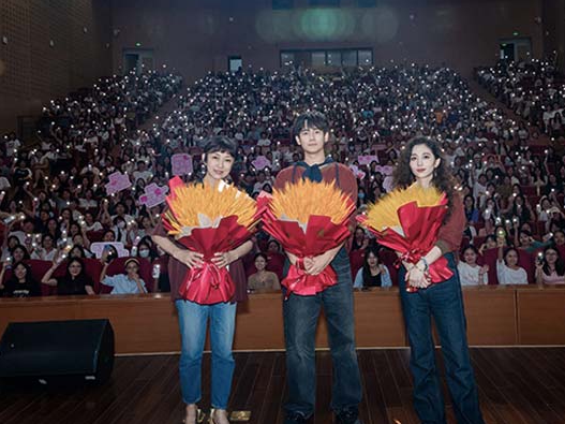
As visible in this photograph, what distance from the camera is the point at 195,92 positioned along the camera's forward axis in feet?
64.7

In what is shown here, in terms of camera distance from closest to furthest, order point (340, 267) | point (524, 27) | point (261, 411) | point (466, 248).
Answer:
point (340, 267), point (261, 411), point (466, 248), point (524, 27)

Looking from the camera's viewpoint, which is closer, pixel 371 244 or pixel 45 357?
pixel 45 357

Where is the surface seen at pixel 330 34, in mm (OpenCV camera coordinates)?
(2117, -7627, 23785)

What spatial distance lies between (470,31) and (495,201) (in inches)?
673

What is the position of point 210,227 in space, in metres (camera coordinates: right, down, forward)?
(-0.32, 0.07, 2.46)

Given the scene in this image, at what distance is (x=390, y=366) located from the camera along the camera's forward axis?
3.99 m

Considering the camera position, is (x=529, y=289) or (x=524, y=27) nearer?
(x=529, y=289)

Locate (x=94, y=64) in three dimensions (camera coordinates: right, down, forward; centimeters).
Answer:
(-707, -556, 2140)

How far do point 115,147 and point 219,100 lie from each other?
4.91 metres

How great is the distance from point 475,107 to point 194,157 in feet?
27.4

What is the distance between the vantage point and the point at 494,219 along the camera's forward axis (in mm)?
7526

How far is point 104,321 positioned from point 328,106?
13.1 metres

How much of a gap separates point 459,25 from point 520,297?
2104cm

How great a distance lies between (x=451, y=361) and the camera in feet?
7.97

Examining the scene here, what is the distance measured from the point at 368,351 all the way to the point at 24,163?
8.34 meters

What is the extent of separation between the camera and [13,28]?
16.0 m

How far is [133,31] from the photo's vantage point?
76.5ft

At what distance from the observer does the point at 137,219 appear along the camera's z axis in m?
7.62

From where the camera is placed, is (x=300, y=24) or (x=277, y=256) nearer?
(x=277, y=256)

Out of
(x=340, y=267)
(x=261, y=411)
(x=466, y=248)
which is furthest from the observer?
(x=466, y=248)

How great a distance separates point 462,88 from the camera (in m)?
18.3

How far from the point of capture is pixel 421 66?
22009mm
